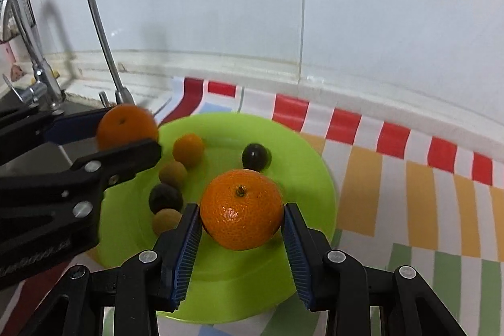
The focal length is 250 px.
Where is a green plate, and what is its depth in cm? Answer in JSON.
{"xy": [232, 285], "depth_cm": 15.7}
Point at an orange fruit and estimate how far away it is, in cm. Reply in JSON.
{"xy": [241, 205], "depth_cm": 9.8}
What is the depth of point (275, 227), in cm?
10.4
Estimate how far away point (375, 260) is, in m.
0.167
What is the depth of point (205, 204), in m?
0.106
